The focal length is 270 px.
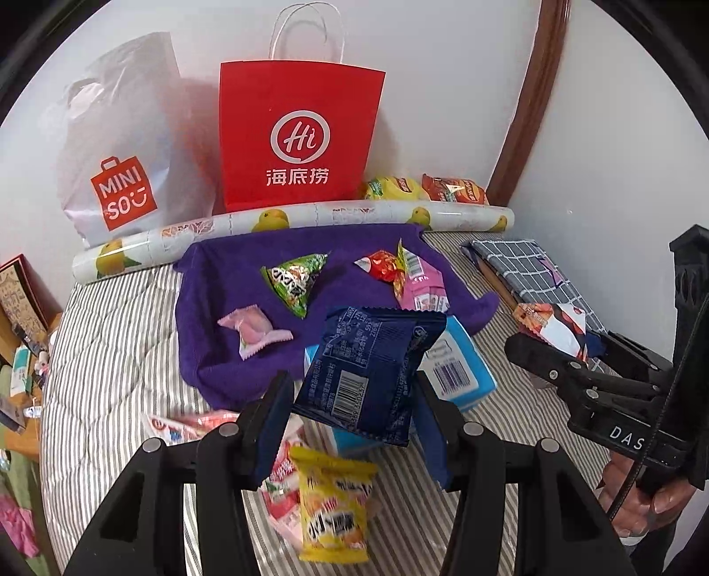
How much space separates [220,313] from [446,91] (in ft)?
1.961

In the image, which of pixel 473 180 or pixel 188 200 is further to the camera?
pixel 473 180

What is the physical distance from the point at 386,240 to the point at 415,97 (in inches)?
12.93

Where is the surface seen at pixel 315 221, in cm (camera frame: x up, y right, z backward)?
(12.3, -4.8, -37.3)

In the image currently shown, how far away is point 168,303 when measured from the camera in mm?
289

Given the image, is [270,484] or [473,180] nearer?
[270,484]

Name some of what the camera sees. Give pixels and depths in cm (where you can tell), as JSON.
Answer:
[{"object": "towel", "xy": [231, 355]}, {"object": "box", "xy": [461, 372], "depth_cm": 21.9}, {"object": "striped bed", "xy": [111, 355]}, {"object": "roll", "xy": [310, 216], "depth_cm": 36.8}]

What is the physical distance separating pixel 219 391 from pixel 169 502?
17.2 cm

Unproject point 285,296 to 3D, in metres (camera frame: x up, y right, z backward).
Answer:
(0.012, -0.069, -0.291)

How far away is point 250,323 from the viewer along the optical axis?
0.820 ft

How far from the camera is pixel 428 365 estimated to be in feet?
0.718

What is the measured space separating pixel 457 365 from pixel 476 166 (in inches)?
24.40

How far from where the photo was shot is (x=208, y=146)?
34.4 cm

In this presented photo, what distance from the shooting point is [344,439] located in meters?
0.172

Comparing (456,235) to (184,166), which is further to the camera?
(456,235)

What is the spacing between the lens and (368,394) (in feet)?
0.347

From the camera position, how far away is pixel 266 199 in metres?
0.384

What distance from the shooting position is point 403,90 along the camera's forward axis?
0.398m
